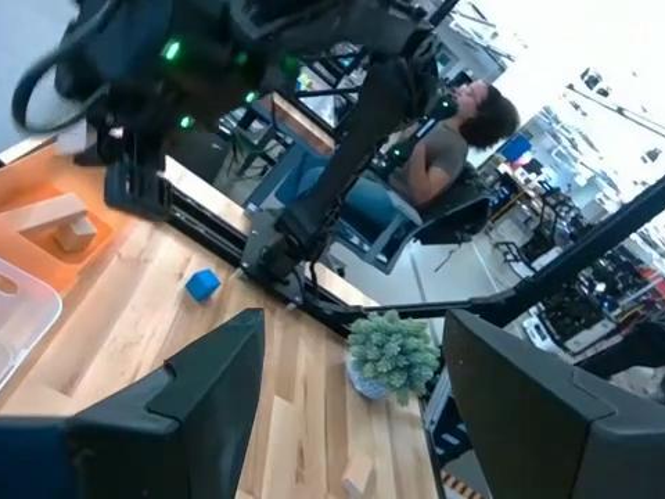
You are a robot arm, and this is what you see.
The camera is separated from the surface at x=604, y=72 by 4140 millimetres.
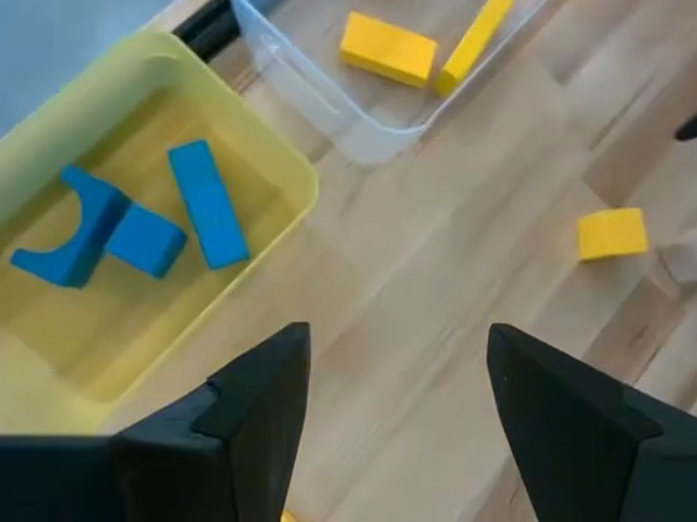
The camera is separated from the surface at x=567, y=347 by 315 millimetres.
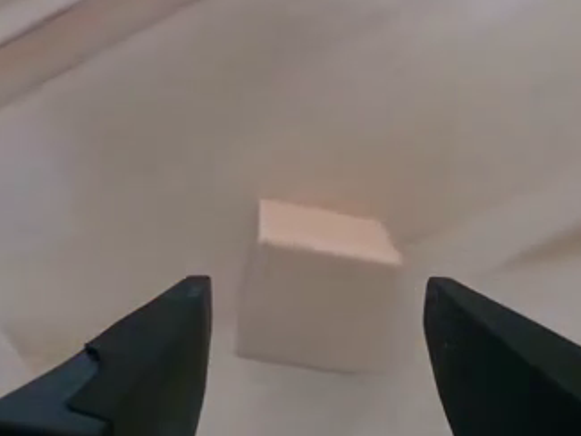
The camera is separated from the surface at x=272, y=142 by 142 millimetres.
